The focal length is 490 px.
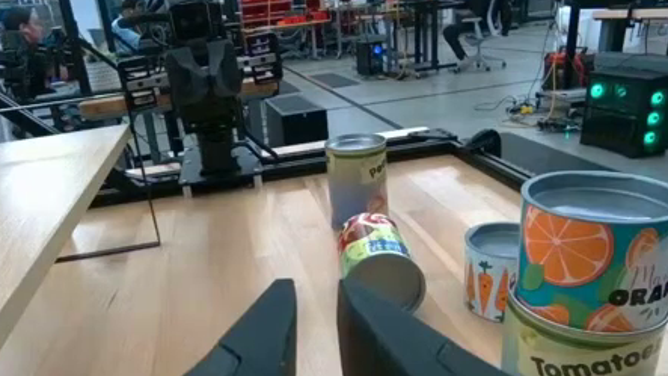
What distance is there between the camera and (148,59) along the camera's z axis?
1.789 ft

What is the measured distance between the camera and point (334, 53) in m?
5.032

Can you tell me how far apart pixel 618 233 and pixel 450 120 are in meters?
3.245

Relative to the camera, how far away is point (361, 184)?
514mm

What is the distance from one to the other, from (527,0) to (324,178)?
502.5cm

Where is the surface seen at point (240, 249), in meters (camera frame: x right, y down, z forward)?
(-0.104, 0.068, 0.533)

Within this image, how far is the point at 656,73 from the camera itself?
9.895 ft

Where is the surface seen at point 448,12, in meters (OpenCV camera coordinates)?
(1.087, -1.683, 5.031)

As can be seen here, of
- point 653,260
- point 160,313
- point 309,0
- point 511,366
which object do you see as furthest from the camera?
point 309,0

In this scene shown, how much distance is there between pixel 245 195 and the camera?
697 millimetres

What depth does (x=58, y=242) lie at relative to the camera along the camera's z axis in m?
0.249

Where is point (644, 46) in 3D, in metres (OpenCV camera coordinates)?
(2.169, -0.988, 3.788)

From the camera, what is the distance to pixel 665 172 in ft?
9.471

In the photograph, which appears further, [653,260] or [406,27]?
[406,27]

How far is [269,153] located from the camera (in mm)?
805

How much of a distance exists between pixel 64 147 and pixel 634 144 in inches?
130.01

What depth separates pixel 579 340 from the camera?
0.221 metres

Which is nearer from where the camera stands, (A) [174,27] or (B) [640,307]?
(B) [640,307]

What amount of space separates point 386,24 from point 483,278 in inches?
189.69

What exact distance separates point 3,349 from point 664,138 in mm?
3548

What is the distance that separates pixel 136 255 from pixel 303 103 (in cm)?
219.2

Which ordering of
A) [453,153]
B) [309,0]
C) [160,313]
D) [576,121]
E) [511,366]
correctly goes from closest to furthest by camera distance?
[511,366]
[160,313]
[453,153]
[576,121]
[309,0]

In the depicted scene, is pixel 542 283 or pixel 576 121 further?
pixel 576 121
